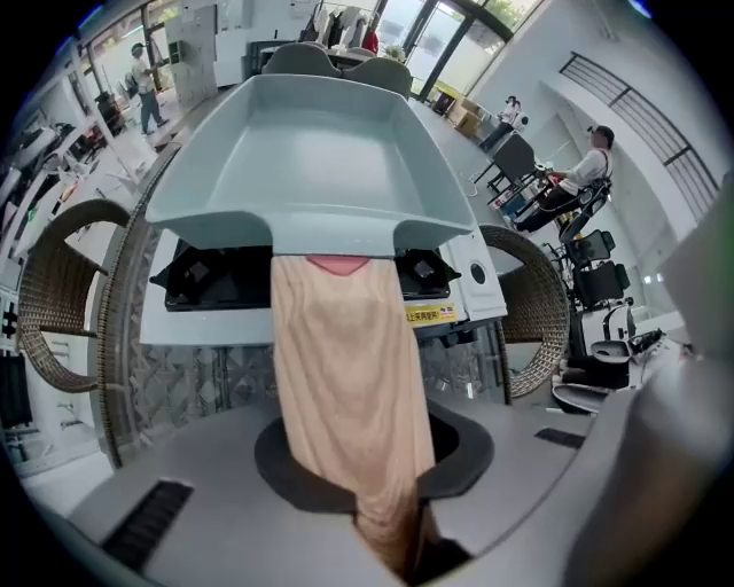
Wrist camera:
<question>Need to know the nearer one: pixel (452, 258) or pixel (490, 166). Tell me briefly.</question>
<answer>In the depth comparison of pixel (452, 258) and pixel (490, 166), the closer one is pixel (452, 258).</answer>
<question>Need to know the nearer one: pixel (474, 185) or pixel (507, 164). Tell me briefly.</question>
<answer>In the depth comparison of pixel (474, 185) and pixel (507, 164), the closer one is pixel (507, 164).</answer>
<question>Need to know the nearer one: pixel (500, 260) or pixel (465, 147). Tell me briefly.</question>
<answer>In the depth comparison of pixel (500, 260) and pixel (465, 147), the closer one is pixel (500, 260).</answer>
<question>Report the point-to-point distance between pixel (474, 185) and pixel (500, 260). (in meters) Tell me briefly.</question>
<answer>Pixel (474, 185) and pixel (500, 260) are 1.08 meters apart.</answer>
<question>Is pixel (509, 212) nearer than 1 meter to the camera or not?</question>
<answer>No</answer>
